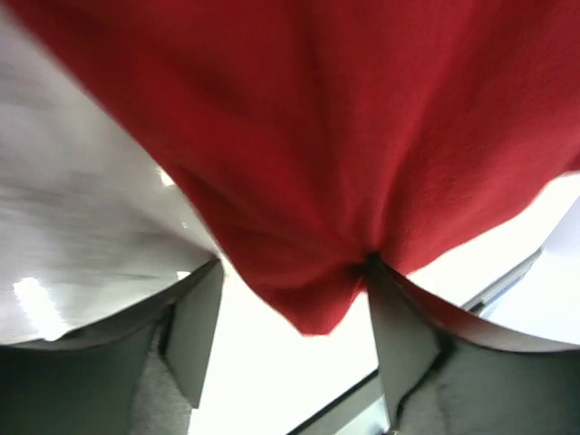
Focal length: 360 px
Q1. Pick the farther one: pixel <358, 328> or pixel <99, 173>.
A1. Pixel <358, 328>

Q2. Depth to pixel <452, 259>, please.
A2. Approx. 35.8 cm

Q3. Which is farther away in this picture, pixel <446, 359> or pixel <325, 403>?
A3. Pixel <325, 403>

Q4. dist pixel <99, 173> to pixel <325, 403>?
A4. Approx. 40.2 cm

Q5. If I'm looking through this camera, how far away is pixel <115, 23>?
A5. Approx. 7.8 cm

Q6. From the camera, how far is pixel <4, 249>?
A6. Approx. 9.5 cm

